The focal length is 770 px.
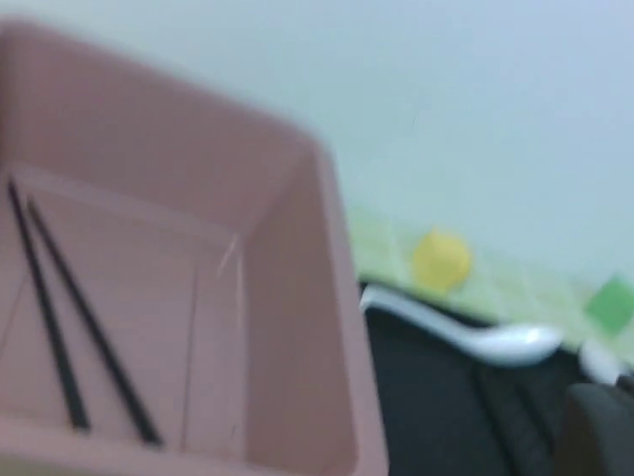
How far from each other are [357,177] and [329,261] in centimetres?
24.7

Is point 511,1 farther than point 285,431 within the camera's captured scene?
Yes

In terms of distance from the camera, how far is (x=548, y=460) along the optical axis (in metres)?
0.528

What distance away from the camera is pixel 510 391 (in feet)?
1.885

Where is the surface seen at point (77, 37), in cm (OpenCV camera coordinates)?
(-14.9, -12.5, 48.2)

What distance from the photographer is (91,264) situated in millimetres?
477

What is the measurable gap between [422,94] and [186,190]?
214 mm

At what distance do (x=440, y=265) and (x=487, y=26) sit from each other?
19.2 centimetres

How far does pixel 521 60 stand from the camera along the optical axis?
61.6cm

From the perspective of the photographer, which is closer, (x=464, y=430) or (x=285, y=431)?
(x=285, y=431)

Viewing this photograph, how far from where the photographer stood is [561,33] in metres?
0.604

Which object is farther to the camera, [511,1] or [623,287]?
[623,287]

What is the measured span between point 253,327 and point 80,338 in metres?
0.110

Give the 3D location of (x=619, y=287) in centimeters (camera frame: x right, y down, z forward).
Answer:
(28.7, 4.7, 73.2)

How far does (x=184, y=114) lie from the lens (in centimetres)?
51.1

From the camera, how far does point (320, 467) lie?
1.157ft

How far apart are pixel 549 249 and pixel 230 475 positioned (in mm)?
530

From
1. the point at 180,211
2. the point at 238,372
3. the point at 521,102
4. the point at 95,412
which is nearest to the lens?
the point at 95,412

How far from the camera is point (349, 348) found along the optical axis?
0.382 meters

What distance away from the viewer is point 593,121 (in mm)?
659

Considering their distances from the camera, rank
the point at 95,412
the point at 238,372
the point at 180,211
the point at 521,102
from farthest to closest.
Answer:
the point at 521,102
the point at 180,211
the point at 238,372
the point at 95,412

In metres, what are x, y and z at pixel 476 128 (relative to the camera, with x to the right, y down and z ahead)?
(0.135, -0.093, 0.653)

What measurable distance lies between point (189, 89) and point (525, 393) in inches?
12.99
